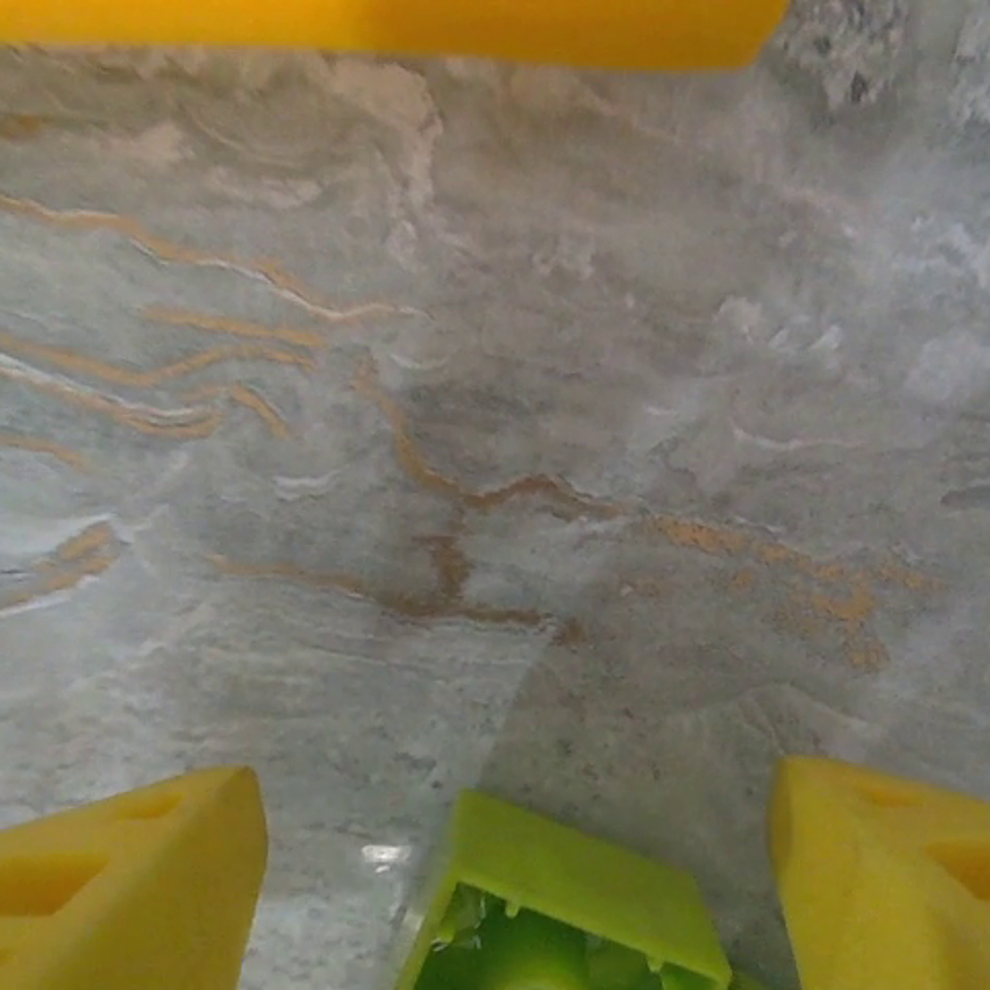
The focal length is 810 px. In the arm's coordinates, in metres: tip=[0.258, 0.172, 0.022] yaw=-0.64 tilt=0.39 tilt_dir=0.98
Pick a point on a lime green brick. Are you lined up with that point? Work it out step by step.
Lime green brick: at (568, 916)
Spot straight below the gripper: (517, 800)
Offset right in the image ~ 0.005 m
Offset up in the image ~ -0.007 m
Image right, in the arm's axes = (cos(yaw), sin(yaw)) = (cos(-0.64), sin(-0.64)) = (0.802, -0.597)
Image up, in the arm's axes = (-sin(yaw), cos(yaw)) = (0.597, 0.802)
Move = offset right * image right + offset up * image up = 0.005 * (0.802, -0.597) + (-0.007) * (0.597, 0.802) = (0.000, -0.009) m
Goal = tip + move = (0.258, 0.172) + (0.000, -0.009) = (0.258, 0.163) m
Distance to move = sqrt(0.000**2 + (-0.009)**2) = 0.009 m
Lined up (within 0.02 m)? 0.009 < 0.02, so yes
